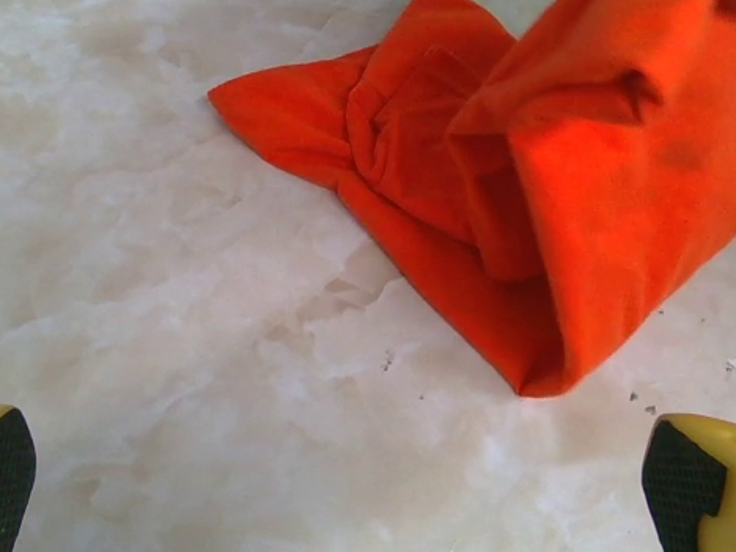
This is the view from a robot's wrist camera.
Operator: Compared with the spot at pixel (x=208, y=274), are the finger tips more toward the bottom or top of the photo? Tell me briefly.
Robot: The finger tips are nearer the bottom of the photo than the spot at pixel (x=208, y=274).
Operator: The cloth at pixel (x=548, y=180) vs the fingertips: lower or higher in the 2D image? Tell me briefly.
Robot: In the 2D image, the cloth at pixel (x=548, y=180) appears higher than the fingertips.
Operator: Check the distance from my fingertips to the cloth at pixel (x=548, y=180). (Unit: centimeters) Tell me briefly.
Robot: roughly 13.3 centimetres
